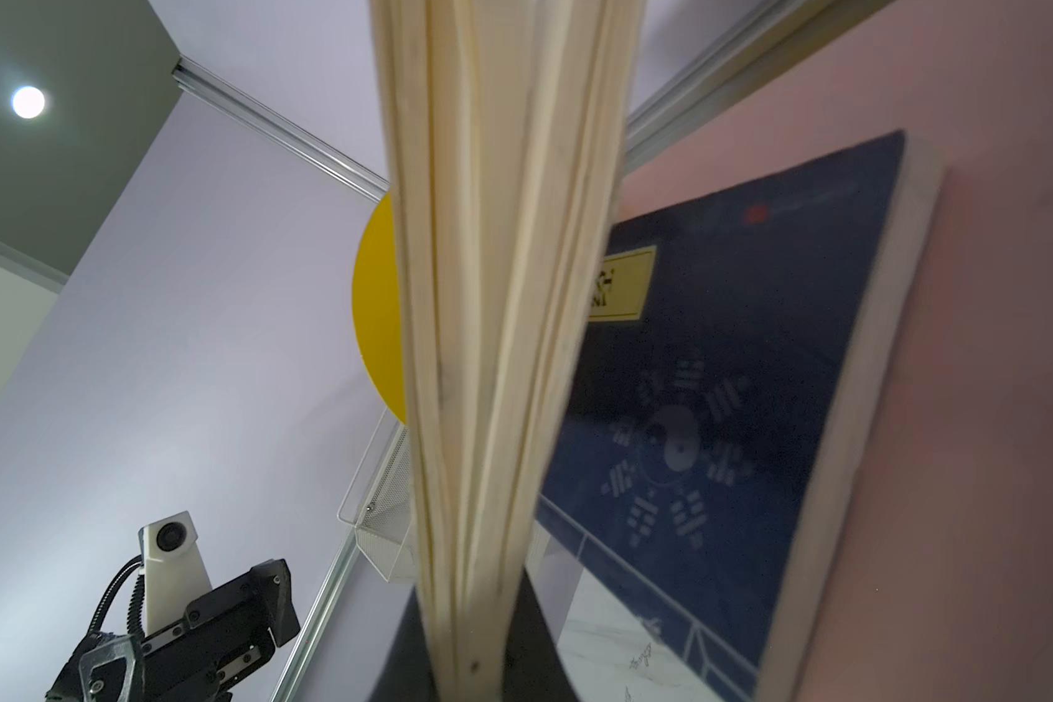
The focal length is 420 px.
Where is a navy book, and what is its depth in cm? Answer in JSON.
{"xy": [738, 279], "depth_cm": 12.9}
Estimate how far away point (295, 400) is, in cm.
67.2
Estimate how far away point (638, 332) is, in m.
0.163
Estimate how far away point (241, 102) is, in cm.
64.7
